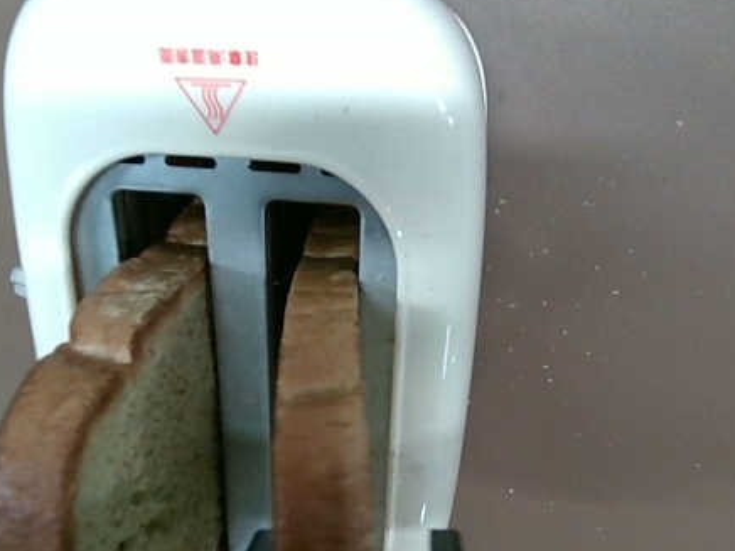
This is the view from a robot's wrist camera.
1. Is pixel 0,255 nearer to the point the photo was taken from than pixel 378,310?
[A] No
[B] Yes
[A] No
2. Distance between pixel 260,218 and pixel 378,310 please
[A] 39 mm
[B] 22 mm
[A] 39 mm
3. Estimate the distance that separates pixel 76,282 and pixel 0,255.
[A] 49 mm
[B] 103 mm
[C] 218 mm
[C] 218 mm
4. Measure how far pixel 575,211 and pixel 85,157 are from each other.
[A] 228 mm
[B] 81 mm
[C] 136 mm
[A] 228 mm
5. Compute the depth of pixel 85,157 in camera coordinates.
[A] 170 mm
[B] 314 mm
[C] 583 mm
[A] 170 mm
6. what depth is pixel 260,218 at
[A] 1310 mm
[B] 341 mm
[C] 668 mm
[D] 174 mm
[D] 174 mm
7. Depth to pixel 371,523, please.
[A] 39 mm
[B] 86 mm
[C] 128 mm
[D] 58 mm
[C] 128 mm
